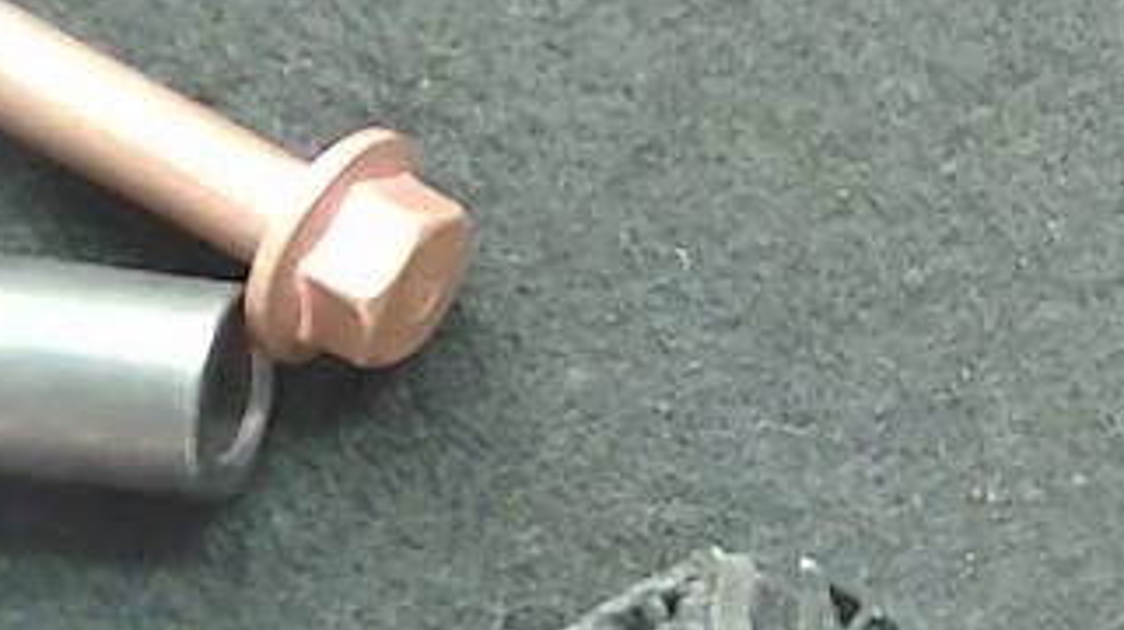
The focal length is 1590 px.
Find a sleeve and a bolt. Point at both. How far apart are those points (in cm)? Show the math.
Sleeve: at (8, 362), depth ≈ 13.8 cm
Bolt: at (82, 120), depth ≈ 14.6 cm
Difference across the image ≈ 2.2 cm
Depth difference = 14.6 - 13.8 = 0.8 cm
Straight-line distance = √(difference across the image² + depth difference²) = √(2.2² + 0.8²) = 2.3 cm
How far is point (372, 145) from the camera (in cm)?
14.2
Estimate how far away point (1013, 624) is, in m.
0.15
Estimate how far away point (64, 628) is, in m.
0.15
